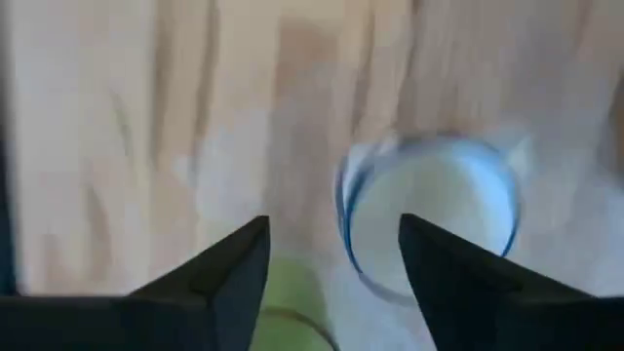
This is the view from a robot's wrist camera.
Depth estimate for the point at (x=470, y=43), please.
0.240 meters or so.
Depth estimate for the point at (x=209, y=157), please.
0.247 meters or so.
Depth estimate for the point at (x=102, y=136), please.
0.238 meters or so.
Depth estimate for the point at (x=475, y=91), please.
0.247 meters or so.
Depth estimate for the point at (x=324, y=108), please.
0.243 meters or so.
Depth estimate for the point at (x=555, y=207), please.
0.272 meters or so.
